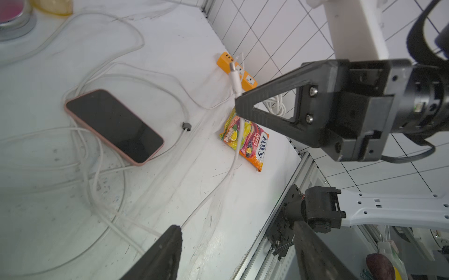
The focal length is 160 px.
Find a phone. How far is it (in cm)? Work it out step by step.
Pixel: (95, 109)
Edge pixels: (101, 139), (127, 108)
Span in pixels = sqrt((127 - 101)^2 + (139 - 108)^2) = 40 px
Physical span ≈ 6.7 cm
Distance = focal length * physical span / span in pixels = 160 * 6.7 / 40 = 26.8 cm
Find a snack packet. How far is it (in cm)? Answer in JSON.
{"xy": [253, 145], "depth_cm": 43.4}
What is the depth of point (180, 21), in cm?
50.1
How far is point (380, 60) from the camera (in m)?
0.10
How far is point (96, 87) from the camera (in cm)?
29.1
